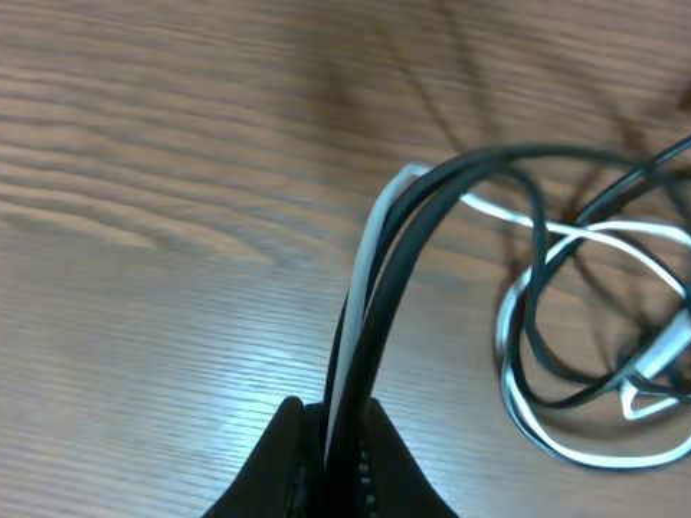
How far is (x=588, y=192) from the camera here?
238 mm

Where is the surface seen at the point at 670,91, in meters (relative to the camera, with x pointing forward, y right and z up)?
(0.233, 0.160, 0.083)

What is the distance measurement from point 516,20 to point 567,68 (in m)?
0.035

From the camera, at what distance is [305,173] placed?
9.28 inches

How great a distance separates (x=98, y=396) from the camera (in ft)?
0.808

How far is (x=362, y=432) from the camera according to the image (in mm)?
82

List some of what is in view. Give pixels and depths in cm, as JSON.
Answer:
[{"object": "coil", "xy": [618, 361], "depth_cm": 24.6}]

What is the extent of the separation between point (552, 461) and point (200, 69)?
0.273 meters

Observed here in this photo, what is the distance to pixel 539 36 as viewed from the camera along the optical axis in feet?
0.755

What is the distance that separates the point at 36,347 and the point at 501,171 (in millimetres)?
258

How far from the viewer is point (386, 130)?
9.21 inches

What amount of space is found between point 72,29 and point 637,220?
0.299m

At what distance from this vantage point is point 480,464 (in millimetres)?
251

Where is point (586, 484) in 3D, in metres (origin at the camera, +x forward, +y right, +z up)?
(0.253, 0.130, -0.121)

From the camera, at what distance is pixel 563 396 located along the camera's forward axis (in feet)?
0.813
